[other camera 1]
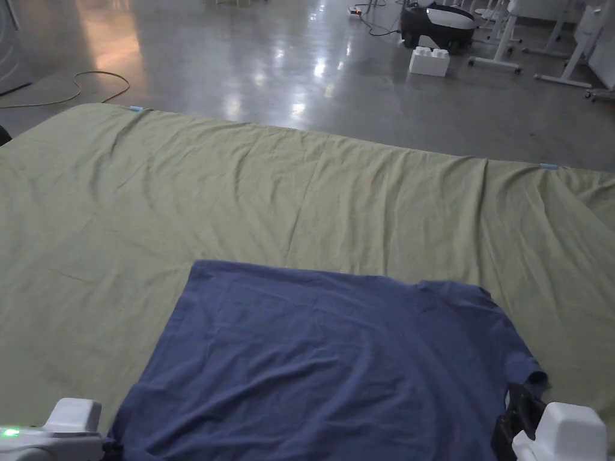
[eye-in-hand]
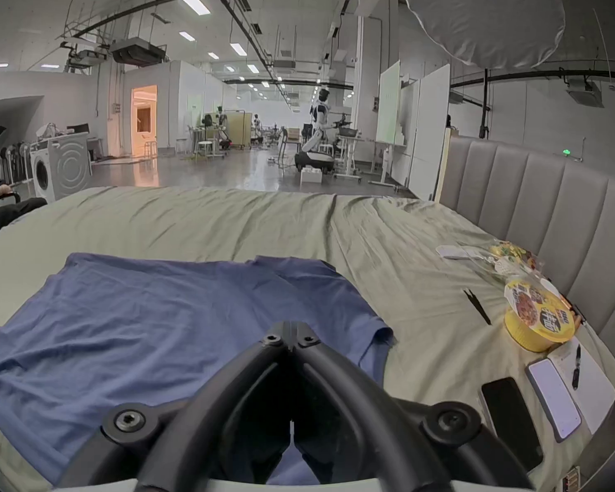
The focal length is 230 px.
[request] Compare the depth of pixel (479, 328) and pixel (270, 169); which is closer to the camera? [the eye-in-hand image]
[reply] pixel (479, 328)
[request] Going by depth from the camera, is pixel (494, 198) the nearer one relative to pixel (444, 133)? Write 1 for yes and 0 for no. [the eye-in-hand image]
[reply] 1
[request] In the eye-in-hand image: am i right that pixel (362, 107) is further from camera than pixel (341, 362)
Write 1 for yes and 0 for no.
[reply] 1
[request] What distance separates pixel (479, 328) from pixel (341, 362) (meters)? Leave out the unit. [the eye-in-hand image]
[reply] 0.41
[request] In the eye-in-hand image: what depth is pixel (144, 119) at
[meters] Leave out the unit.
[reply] 5.47
